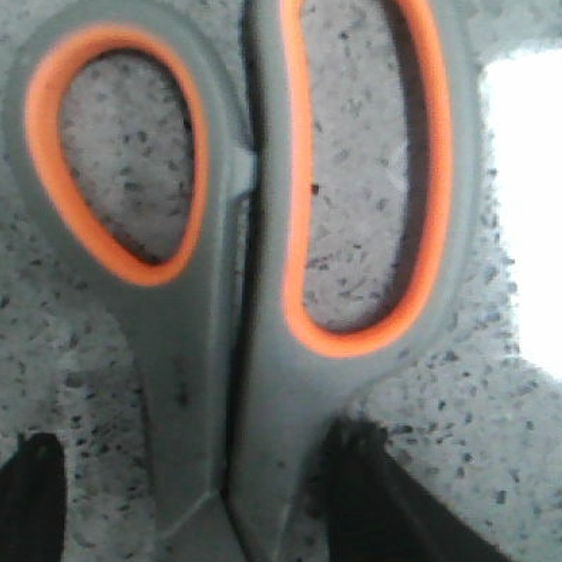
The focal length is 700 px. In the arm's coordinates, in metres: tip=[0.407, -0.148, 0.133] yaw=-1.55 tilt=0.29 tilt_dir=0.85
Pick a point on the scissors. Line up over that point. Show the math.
Scissors: pixel (239, 423)
Going straight down, the gripper lands at: (209, 469)
Gap right in the image ~ 0.004 m
Gap up in the image ~ 0.009 m
Image right, in the arm's axes = (cos(yaw), sin(yaw)) = (cos(-1.55), sin(-1.55)) = (0.021, -1.000)
Image up, in the arm's axes = (-sin(yaw), cos(yaw)) = (1.000, 0.021)
Move = gap right * image right + gap up * image up = 0.004 * (0.021, -1.000) + 0.009 * (1.000, 0.021) = (0.009, -0.004) m
Target = tip + move = (0.407, -0.148) + (0.009, -0.004) = (0.416, -0.152) m
Distance to move = sqrt(0.009**2 + (-0.004)**2) = 0.010 m
Lined up before moving (within 0.02 m)? 0.010 < 0.02, so yes
